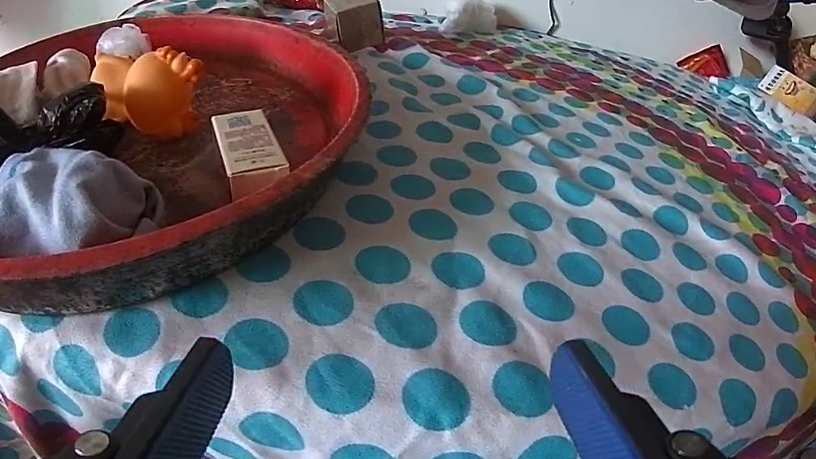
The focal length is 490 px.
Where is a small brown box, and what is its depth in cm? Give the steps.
Pixel: (356, 24)
Edges: (327, 25), (381, 14)
Span in pixels = √((381 - 327)² + (25 - 14)²) = 55 px
Real span ≈ 5.0 cm
Distance from the camera = focal length · real span / span in pixels = 490 · 5.0 / 55 = 44.5 cm
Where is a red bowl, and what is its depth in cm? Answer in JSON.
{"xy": [312, 91], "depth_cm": 35.5}
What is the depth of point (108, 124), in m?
0.24
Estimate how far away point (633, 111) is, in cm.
41.9
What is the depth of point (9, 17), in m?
0.56
